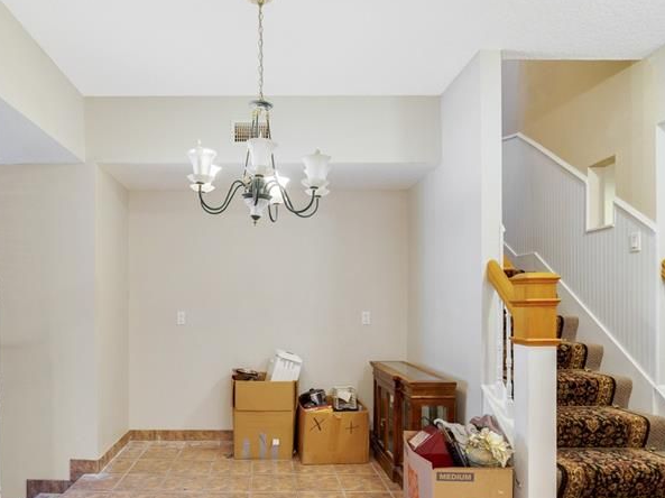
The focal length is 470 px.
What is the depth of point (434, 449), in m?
2.553
